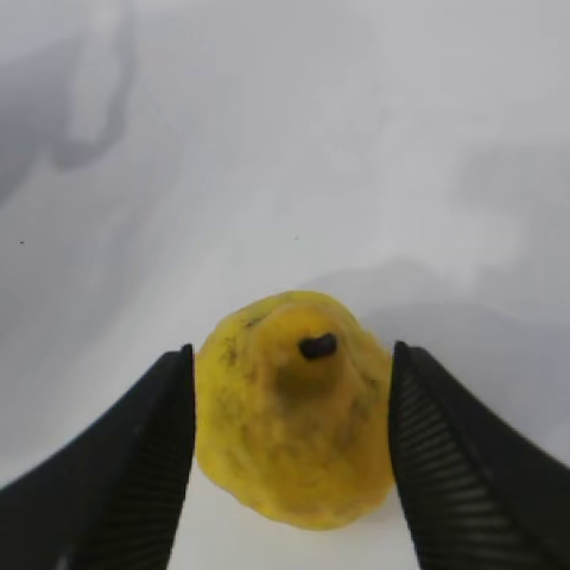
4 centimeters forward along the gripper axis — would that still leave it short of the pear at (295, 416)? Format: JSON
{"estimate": false}
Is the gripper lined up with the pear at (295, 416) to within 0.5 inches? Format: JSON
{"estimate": false}
